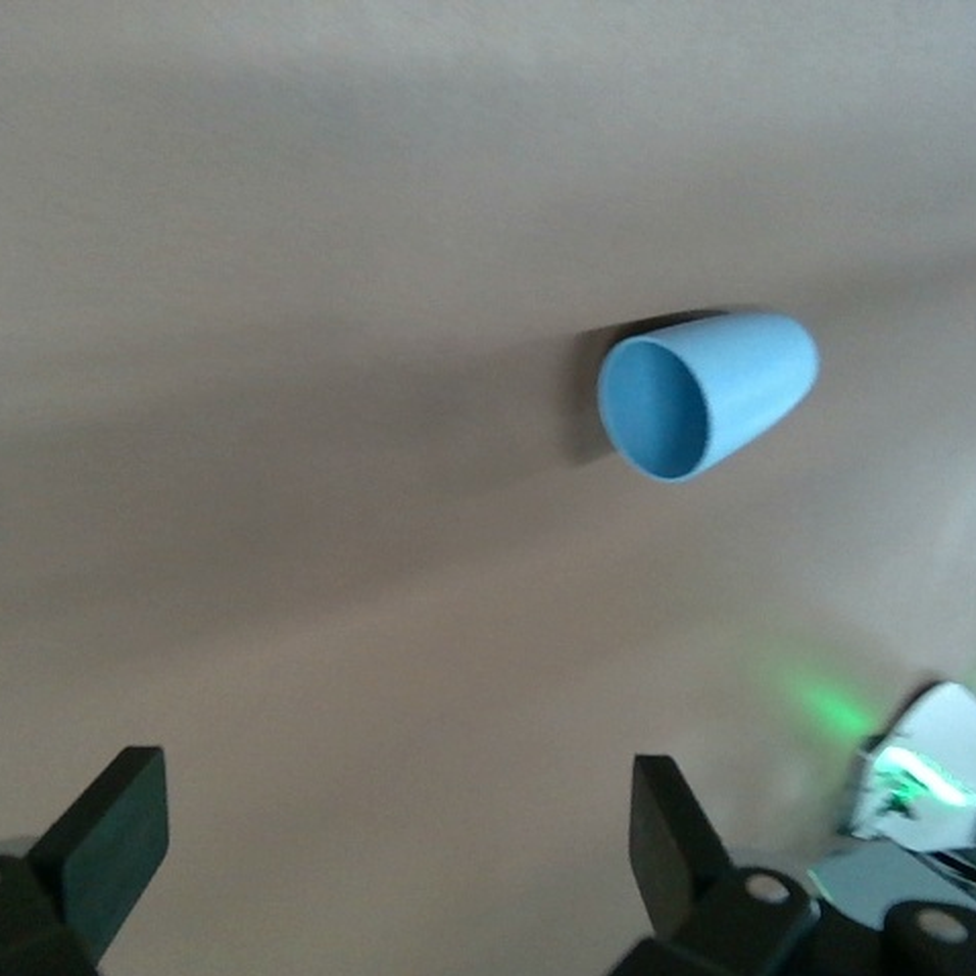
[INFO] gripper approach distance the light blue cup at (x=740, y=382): 24.6 cm
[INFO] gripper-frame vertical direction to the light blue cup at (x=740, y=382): Up
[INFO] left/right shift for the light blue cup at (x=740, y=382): Right by 15.7 cm
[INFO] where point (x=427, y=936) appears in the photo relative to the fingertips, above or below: Below
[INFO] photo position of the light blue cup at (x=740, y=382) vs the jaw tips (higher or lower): Higher
